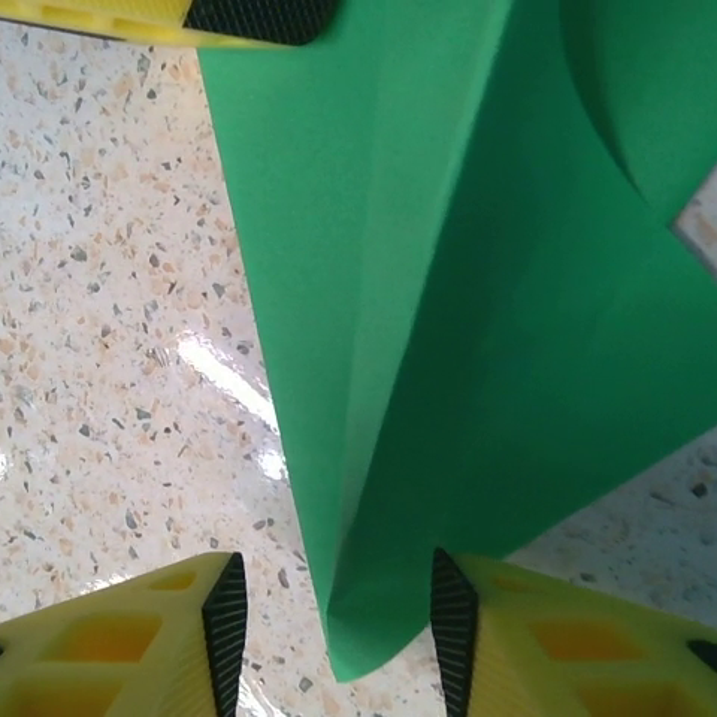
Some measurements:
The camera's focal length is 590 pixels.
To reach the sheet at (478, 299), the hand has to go right.
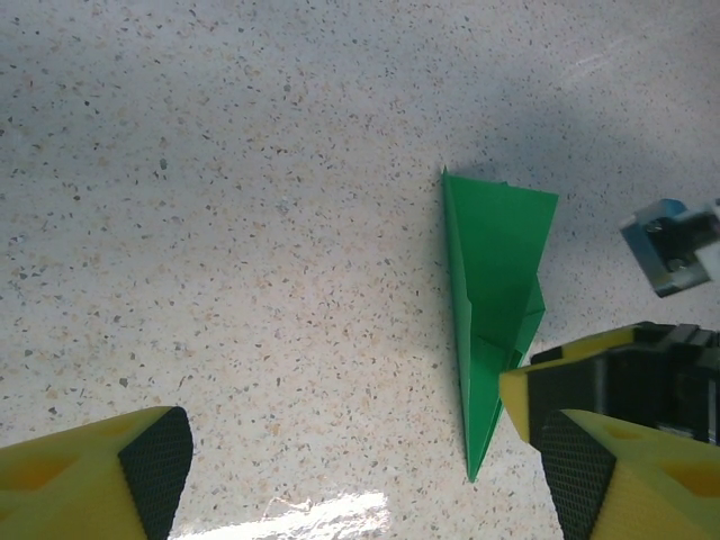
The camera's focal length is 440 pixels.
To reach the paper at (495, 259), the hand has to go right.
